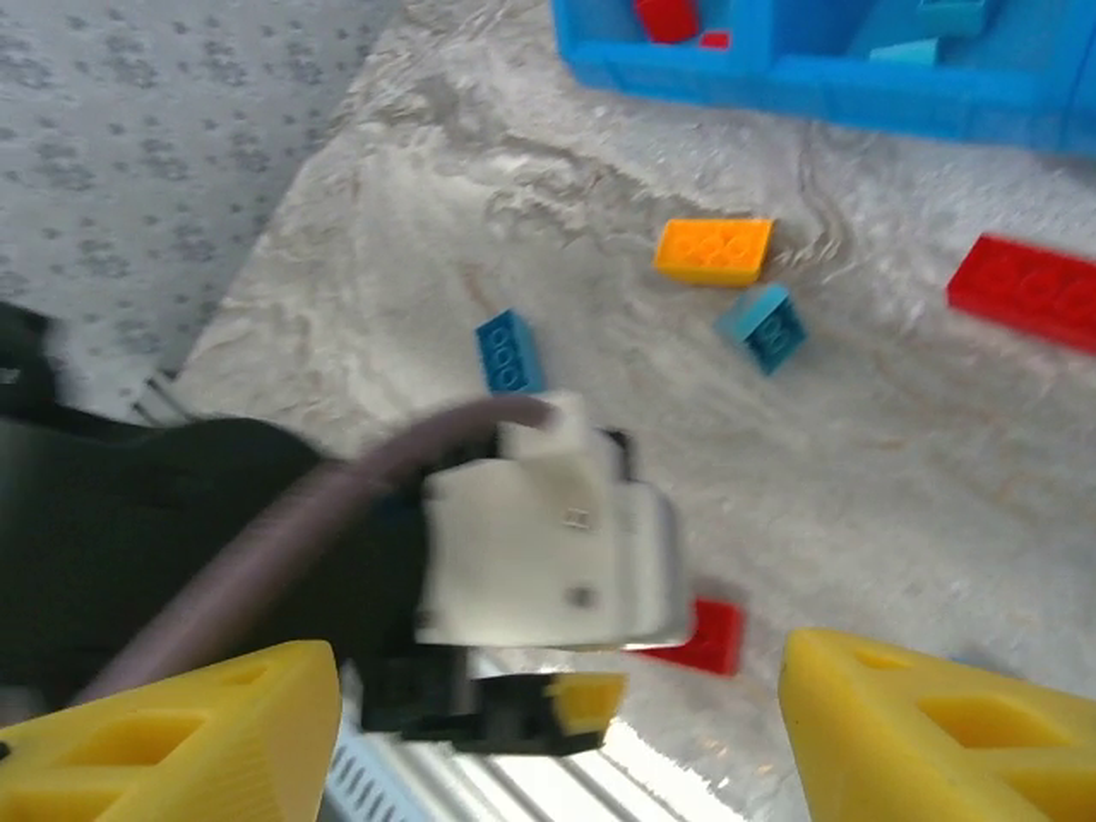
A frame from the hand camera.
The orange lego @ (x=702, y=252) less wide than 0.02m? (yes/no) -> no
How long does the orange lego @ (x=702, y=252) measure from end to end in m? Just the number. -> 0.064
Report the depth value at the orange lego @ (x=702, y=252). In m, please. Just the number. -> 0.384
